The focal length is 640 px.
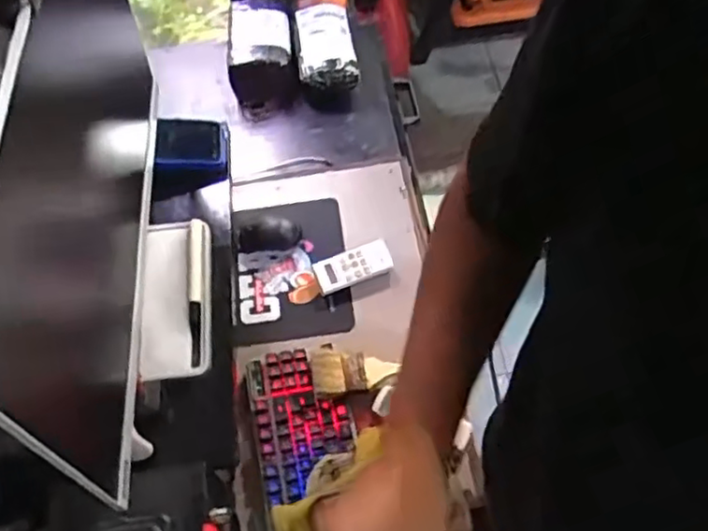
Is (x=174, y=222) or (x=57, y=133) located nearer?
(x=174, y=222)

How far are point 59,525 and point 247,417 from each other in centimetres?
25.2

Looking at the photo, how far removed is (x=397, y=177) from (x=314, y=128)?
25.9 centimetres

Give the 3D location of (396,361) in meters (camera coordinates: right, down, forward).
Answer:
(0.055, 0.126, 0.848)

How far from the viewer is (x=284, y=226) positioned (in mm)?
991

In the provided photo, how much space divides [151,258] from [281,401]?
249 millimetres

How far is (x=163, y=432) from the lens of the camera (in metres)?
0.798

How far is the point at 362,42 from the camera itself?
4.117 feet

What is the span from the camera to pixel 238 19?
1.255 meters

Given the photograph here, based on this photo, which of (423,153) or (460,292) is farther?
(423,153)

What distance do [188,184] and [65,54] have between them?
467mm

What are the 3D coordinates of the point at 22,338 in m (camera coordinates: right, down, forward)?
(-0.425, 0.094, 0.827)

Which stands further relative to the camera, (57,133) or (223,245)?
(57,133)

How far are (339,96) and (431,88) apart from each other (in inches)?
45.64

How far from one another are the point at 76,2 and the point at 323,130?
1.571ft

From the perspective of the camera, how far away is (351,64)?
3.960 ft

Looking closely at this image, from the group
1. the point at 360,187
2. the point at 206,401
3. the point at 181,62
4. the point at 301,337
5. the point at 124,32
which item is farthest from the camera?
the point at 181,62

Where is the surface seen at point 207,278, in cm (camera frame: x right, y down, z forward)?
(-18.5, 1.6, 81.2)

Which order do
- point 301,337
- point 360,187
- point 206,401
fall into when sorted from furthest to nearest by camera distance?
point 360,187 > point 301,337 > point 206,401

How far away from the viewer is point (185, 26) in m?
2.342

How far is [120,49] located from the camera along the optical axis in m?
1.205

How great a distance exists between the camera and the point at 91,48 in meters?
1.168

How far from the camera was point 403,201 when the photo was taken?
101.8 cm
